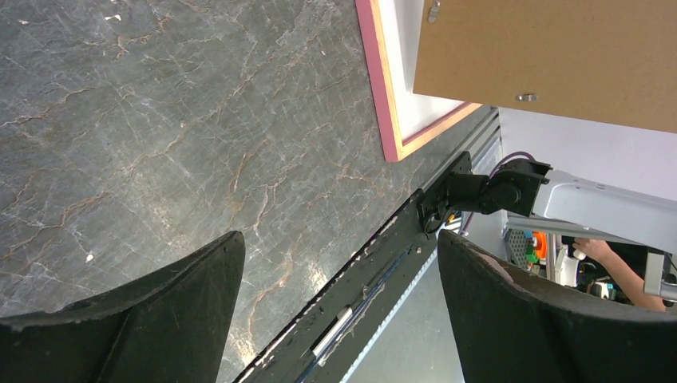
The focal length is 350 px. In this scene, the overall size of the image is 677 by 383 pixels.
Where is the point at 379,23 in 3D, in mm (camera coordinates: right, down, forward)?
(40, -192, 390)

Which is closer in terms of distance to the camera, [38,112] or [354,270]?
[38,112]

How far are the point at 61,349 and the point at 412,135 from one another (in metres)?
0.467

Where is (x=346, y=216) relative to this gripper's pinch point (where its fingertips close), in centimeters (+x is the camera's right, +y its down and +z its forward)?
(0.4, 0.9, 25.0)

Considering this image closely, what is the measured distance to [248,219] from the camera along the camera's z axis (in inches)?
11.79

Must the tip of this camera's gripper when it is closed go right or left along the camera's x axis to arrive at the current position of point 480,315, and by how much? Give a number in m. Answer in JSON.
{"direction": "right", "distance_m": 0.042}

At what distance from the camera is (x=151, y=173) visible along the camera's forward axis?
237 mm

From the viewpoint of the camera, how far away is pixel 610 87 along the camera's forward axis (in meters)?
0.360

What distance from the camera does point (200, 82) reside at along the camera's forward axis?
259 millimetres

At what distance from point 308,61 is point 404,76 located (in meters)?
0.173

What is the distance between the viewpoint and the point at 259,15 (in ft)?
0.962

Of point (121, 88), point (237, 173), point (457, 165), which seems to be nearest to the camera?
point (121, 88)

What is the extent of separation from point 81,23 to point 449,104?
0.497m

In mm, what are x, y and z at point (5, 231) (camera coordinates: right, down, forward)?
(-182, 21, 184)

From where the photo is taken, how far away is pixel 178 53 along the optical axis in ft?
0.805

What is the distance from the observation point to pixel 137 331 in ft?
0.233

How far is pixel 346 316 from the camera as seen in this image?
1.351 feet

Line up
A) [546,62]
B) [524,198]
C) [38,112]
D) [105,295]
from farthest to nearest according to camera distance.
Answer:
[524,198] → [546,62] → [38,112] → [105,295]

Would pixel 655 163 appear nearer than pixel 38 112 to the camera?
No

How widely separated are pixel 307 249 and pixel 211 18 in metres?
0.223

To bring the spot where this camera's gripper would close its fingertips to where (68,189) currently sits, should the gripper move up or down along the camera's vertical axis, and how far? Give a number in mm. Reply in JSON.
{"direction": "up", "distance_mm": 20}

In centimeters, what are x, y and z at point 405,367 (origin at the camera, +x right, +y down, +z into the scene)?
(9.4, 26.9, 52.7)

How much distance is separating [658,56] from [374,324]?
1.385ft

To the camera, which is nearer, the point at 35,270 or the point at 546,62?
the point at 35,270

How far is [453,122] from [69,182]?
1.670 ft

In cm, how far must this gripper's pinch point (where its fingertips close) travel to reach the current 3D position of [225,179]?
16.5

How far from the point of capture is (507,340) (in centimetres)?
8.5
